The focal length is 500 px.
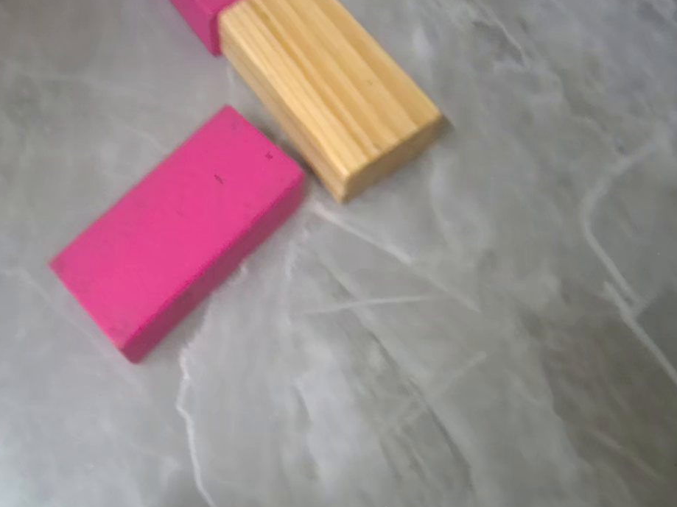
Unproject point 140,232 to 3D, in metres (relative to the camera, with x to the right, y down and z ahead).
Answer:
(-0.047, -0.005, 0.112)

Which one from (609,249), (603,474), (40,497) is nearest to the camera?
(40,497)

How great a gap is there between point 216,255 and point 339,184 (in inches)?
1.43

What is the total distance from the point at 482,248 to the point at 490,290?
0.01 meters

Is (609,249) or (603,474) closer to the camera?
(603,474)

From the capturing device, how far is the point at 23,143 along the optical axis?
133mm

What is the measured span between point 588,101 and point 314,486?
0.12 m

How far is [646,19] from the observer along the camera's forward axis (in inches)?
6.89

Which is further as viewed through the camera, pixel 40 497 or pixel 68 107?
pixel 68 107

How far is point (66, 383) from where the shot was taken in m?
0.11

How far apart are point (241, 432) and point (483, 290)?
0.221ft

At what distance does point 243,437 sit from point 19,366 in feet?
0.20

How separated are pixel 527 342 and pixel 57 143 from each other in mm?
135

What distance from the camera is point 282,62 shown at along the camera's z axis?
13.7 cm

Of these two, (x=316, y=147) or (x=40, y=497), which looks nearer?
(x=40, y=497)

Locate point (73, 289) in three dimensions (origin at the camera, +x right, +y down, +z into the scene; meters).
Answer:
(-0.061, 0.007, 0.104)

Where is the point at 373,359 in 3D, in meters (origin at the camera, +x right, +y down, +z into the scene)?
(0.007, 0.024, 0.124)

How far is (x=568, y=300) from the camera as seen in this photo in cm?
13.7

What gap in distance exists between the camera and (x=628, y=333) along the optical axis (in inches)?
5.35

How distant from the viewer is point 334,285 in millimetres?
130

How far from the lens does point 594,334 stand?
135mm

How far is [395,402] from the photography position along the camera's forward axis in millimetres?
121

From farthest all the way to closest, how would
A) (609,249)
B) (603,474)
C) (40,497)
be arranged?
(609,249) → (603,474) → (40,497)
